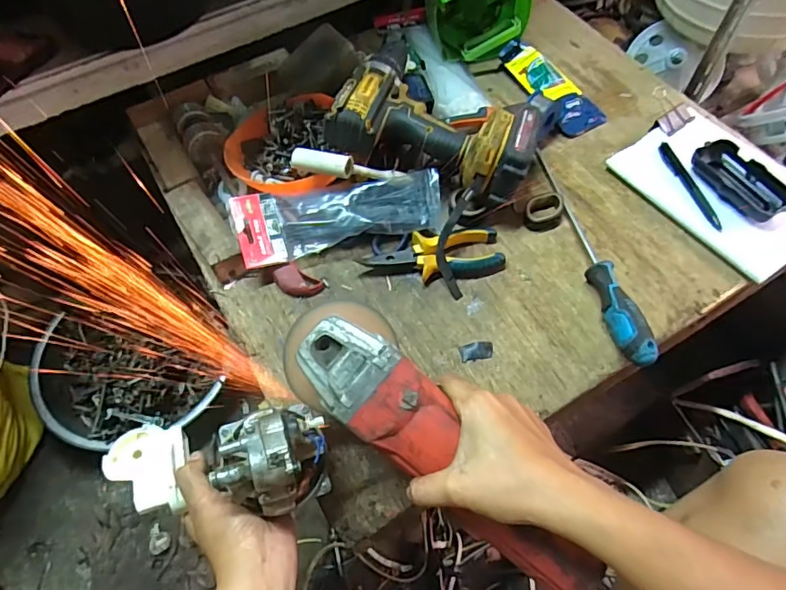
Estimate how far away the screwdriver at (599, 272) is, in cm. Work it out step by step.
Edge pixels: (539, 151), (647, 366)
Actual size across the line of sight ≈ 25.8 cm
Size in the image = √((647 − 539)² + (366 − 151)²) = 241 px
Focal length ≈ 510 px
Depth = focal length × actual size / size in the image = 510 × 25.8 / 241 = 54.6 cm
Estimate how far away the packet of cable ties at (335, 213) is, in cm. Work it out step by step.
Edge pixels: (233, 231), (441, 202)
Actual size across the line of sight ≈ 22.9 cm
Size in the image = √((441 − 233)² + (231 − 202)²) = 210 px
Depth = focal length × actual size / size in the image = 510 × 22.9 / 210 = 55.6 cm
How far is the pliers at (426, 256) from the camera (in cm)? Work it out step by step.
Edge pixels: (356, 261), (503, 254)
Actual size across the line of sight ≈ 16.0 cm
Size in the image = √((503 − 356)² + (261 − 254)²) = 147 px
Depth = focal length × actual size / size in the image = 510 × 16.0 / 147 = 55.5 cm
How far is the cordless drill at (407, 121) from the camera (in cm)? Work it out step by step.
Edge pixels: (343, 83), (523, 180)
Actual size across the line of sight ≈ 22.8 cm
Size in the image = √((523 − 343)² + (180 − 83)²) = 204 px
Depth = focal length × actual size / size in the image = 510 × 22.8 / 204 = 57.0 cm
